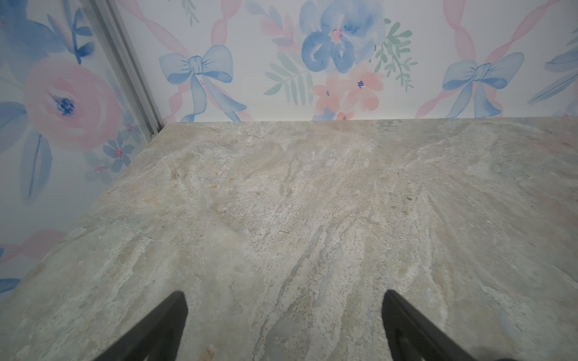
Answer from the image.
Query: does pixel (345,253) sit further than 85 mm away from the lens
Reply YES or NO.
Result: YES
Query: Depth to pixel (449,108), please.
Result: 450 mm
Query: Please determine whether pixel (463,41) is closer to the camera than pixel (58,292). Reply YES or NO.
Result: NO
